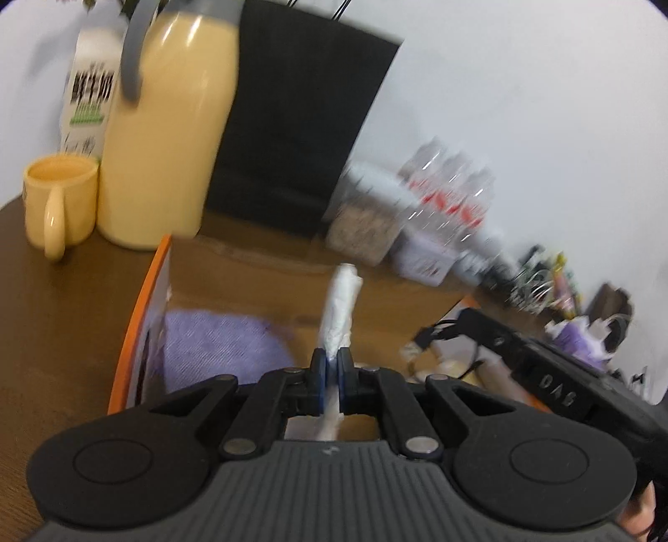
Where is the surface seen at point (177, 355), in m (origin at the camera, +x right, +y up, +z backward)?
(-0.110, -0.055, -0.199)

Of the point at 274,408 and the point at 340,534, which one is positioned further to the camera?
the point at 274,408

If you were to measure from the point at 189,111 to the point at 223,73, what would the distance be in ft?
0.180

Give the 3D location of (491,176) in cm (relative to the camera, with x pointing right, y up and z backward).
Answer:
(31.9, 20.4, -54.2)

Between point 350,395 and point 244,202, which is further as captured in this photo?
point 244,202

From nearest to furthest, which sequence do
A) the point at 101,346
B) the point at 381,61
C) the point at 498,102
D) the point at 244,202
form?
the point at 101,346, the point at 381,61, the point at 244,202, the point at 498,102

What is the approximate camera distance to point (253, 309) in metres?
0.294

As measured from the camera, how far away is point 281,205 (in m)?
0.445

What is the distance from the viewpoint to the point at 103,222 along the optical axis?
0.279 metres

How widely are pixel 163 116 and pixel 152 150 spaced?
3.6 cm

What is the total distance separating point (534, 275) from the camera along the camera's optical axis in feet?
2.162

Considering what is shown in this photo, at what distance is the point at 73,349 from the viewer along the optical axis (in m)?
0.176

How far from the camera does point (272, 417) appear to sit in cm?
7.2

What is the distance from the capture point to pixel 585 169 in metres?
0.567

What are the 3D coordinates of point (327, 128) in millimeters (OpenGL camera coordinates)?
(-5, 205, -391)

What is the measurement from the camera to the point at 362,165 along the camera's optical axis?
492mm

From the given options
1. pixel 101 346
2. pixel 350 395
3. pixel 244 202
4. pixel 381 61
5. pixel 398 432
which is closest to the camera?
pixel 398 432

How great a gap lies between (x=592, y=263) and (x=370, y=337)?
92.0 centimetres

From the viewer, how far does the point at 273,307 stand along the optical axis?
0.299 m

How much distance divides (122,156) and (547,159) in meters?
0.786

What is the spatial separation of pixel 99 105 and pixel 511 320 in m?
0.804

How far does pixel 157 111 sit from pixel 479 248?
61.6cm

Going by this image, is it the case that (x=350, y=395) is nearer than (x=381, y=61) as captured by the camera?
Yes
